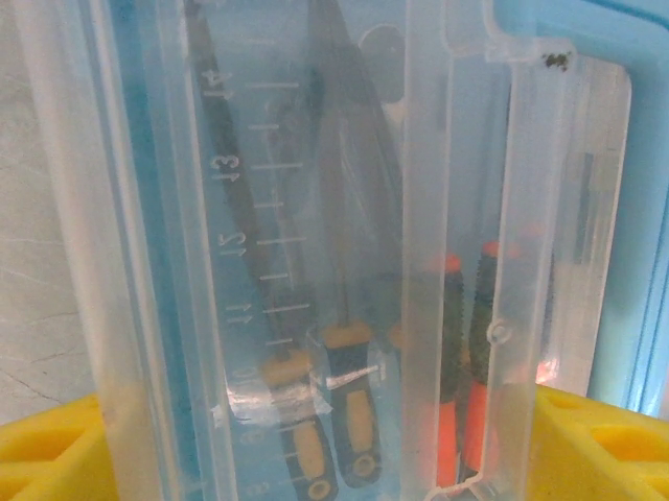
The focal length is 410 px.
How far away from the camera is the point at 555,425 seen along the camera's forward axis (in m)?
0.072

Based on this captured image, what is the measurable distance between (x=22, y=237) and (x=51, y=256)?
12 mm

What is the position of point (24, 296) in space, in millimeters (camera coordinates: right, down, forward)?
(-117, 17, 156)

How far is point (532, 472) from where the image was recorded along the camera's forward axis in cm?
8.1

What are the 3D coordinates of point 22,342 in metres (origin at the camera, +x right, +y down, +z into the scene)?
(-0.120, 0.036, 0.159)

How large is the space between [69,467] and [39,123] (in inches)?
5.13

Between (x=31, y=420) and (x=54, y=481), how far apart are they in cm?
2.0

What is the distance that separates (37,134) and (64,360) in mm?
90

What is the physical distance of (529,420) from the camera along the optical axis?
81 millimetres

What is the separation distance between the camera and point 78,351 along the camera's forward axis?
16.8 centimetres

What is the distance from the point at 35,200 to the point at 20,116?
0.030 metres

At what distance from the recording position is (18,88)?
0.465 ft

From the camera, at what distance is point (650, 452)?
6.9cm

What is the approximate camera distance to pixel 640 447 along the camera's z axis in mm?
70

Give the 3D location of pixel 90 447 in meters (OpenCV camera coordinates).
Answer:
(-0.039, 0.032, 0.066)

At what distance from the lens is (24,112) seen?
0.144m

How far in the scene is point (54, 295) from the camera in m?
0.160
